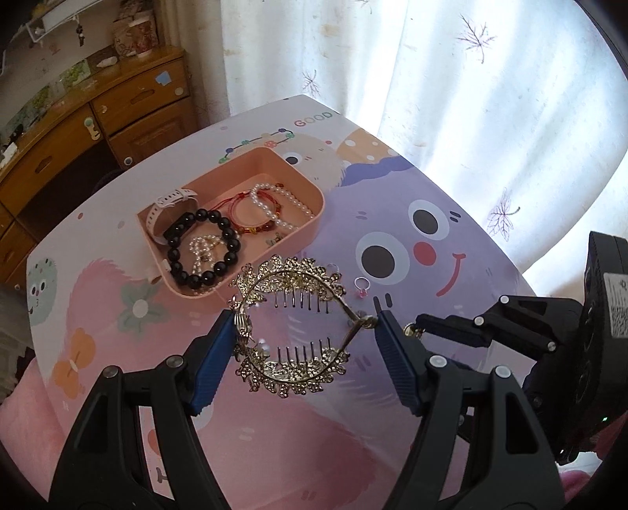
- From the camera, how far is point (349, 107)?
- That's 398 mm.
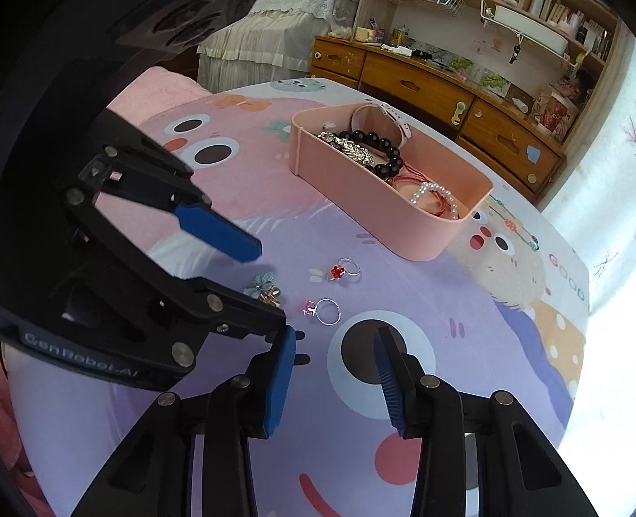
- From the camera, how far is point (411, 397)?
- That's 69 mm.
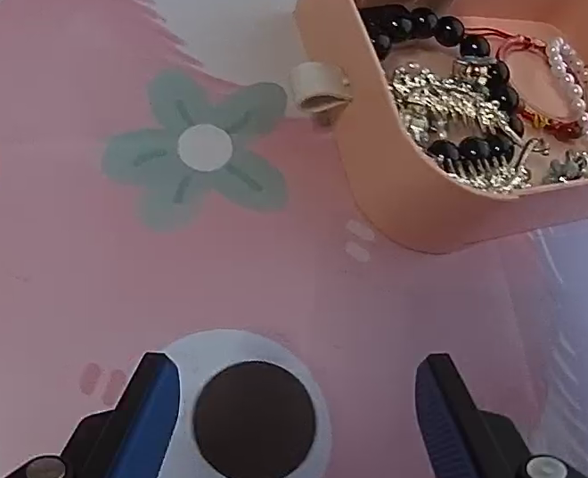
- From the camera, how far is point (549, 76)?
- That's 271 mm.
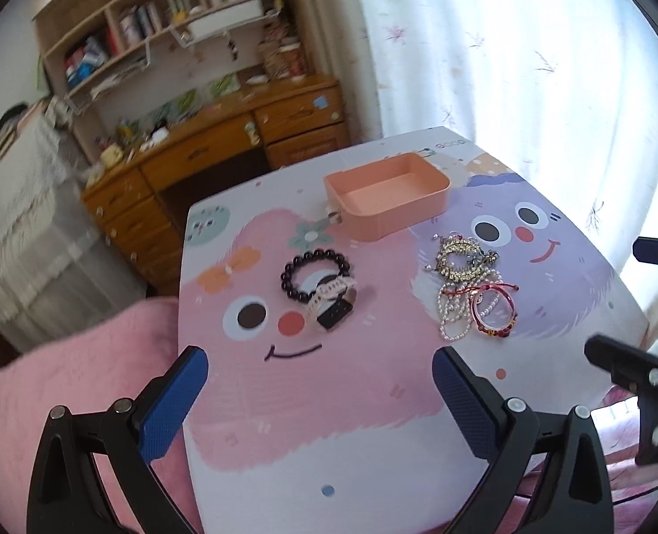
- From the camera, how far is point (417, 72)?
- That's 573 mm.
